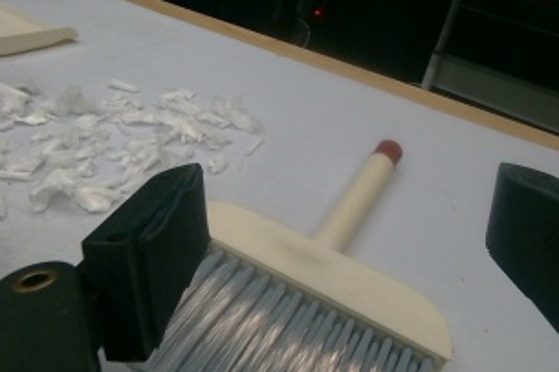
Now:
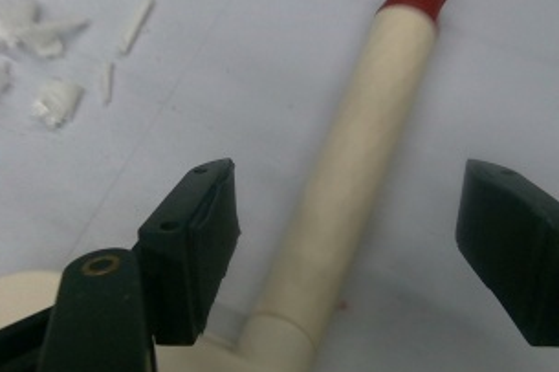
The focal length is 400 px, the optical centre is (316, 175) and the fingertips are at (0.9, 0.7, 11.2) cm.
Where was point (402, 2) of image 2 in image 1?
[381, 152]
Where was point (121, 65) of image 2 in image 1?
[247, 158]
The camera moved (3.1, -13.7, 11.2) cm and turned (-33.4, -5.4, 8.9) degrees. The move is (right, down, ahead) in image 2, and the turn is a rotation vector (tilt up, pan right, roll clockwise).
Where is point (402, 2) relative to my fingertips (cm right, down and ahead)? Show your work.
In image 1: (381, 152)
Lens distortion: small
Corrected for the turn = (381, 152) rotated by (33.4, 5.4, -8.9) degrees = (416, -144)
Parallax in y = -144 - 2 = -146 px
Pixels from centre = -144 - 175 = -319 px
Depth = (focal length * move down - pixels from centre * move ahead) / parallax = (400 * (-13.7) - (-319) * 11.2) / (-146) = (-5480 - (-3572.8)) / (-146) = -1907.2 / (-146) = 13.1 cm
Right of the camera = (x - centre x) * depth / focal length = (402 - 316) * 13.1 / 400 = 2.8 cm
Down from the camera = (y - centre y) * depth / focal length = (2 - 175) * 13.1 / 400 = -5.7 cm
From the fingertips = (right, down, depth) - fingertips = (2.8, -5.7, 13.1) - (0.9, 0.7, 11.2) = (1.9, -6.4, 1.9) cm
If I closed now, would that point be between the fingertips? no
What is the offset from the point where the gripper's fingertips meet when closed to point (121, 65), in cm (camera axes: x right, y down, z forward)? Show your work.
In image 1: (247, 158)
Lens distortion: small
Corrected for the turn = (247, 158) rotated by (33.4, 5.4, -8.9) degrees = (252, -99)
Parallax in y = -99 - 65 = -164 px
Pixels from centre = -99 - 175 = -274 px
Depth = (focal length * move down - pixels from centre * move ahead) / parallax = (400 * (-13.7) - (-274) * 11.2) / (-164) = (-5480 - (-3068.8)) / (-164) = -2411.2 / (-164) = 14.7 cm
Right of the camera = (x - centre x) * depth / focal length = (121 - 316) * 14.7 / 400 = -7.2 cm
Down from the camera = (y - centre y) * depth / focal length = (65 - 175) * 14.7 / 400 = -4.0 cm
From the fingertips = (right, down, depth) - fingertips = (-7.2, -4.0, 14.7) - (0.9, 0.7, 11.2) = (-8.1, -4.7, 3.5) cm
If I closed now, would that point be between the fingertips? no
